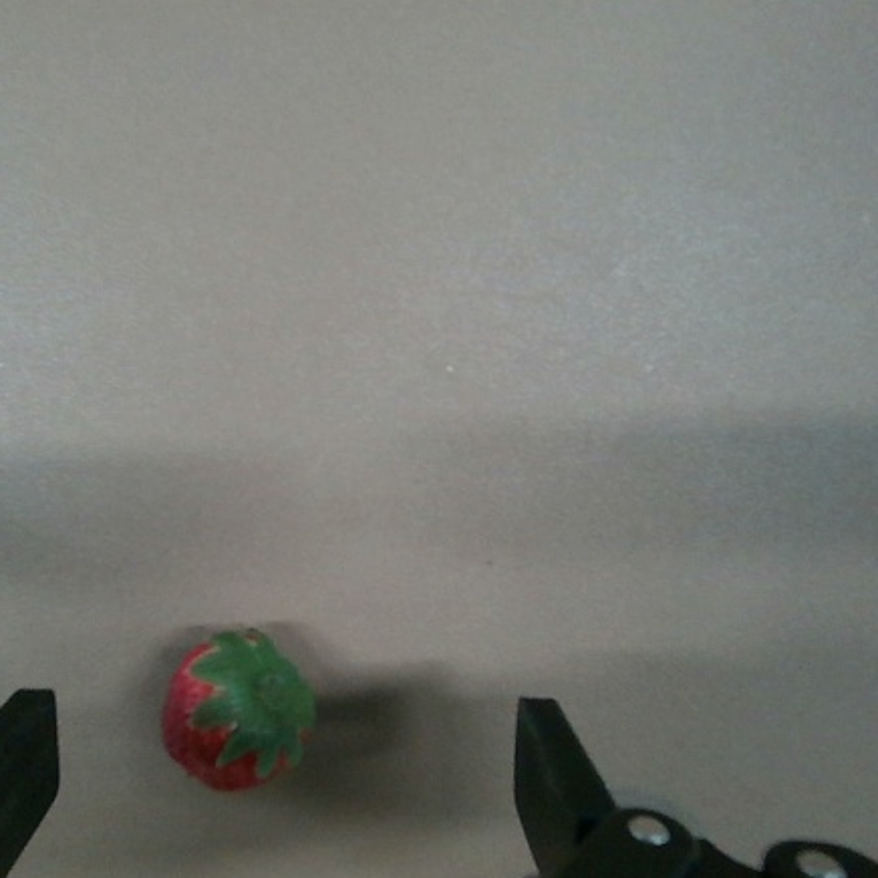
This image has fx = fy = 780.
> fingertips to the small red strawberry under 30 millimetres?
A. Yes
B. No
A. Yes
